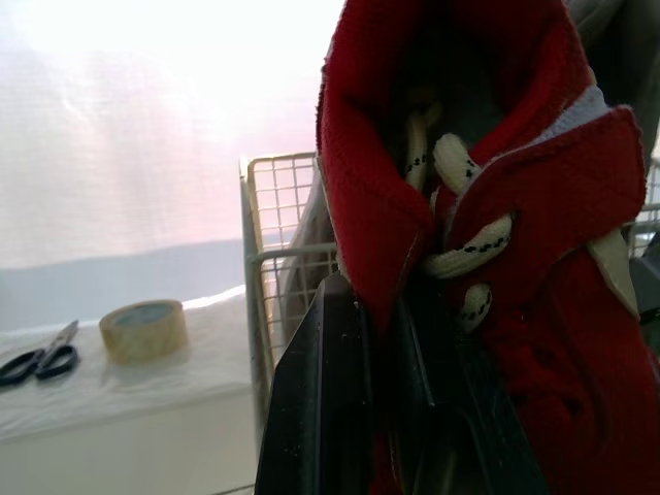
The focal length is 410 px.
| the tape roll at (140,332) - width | 10.3 centimeters |
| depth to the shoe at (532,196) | 7.4 centimeters |
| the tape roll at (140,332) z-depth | 50.3 centimeters |
